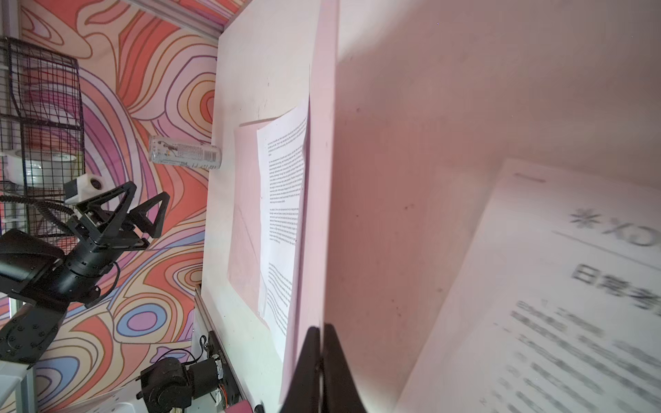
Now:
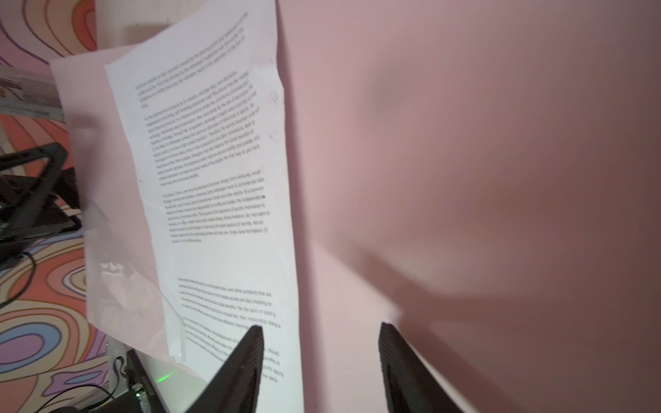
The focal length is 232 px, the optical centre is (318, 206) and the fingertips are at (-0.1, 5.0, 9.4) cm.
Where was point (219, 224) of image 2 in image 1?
[286, 235]
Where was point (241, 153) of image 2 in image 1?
[297, 195]
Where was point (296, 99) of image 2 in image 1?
[309, 171]
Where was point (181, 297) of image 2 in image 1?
[268, 275]
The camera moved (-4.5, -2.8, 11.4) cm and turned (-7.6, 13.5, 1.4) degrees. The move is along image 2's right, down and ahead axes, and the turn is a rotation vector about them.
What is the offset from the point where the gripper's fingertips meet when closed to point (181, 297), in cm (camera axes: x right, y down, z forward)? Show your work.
Same point in image 1: (268, 275)
Lens distortion: small
Corrected for the turn = (268, 275) rotated by (7.6, -13.5, -1.4) degrees = (211, 249)
Disparity in y = 249 - 297 = -48 px
Pixels from centre = 249 - 206 = 43 px
Depth = (focal length · move down - pixels from centre · move ahead) / disparity = (232 · (-2.8) - 43 · 11.4) / (-48) = (-649.6 - 490.2) / (-48) = -1139.8 / (-48) = 23.7 cm
Right of the camera ≈ -13.9 cm
Down from the camera ≈ 8.7 cm
Offset = (right, down, depth) - fingertips = (-13.9, 8.7, 23.7) - (-0.1, 5.0, 9.4) = (-13.8, 3.7, 14.3) cm
Is that point where the fingertips would close? no
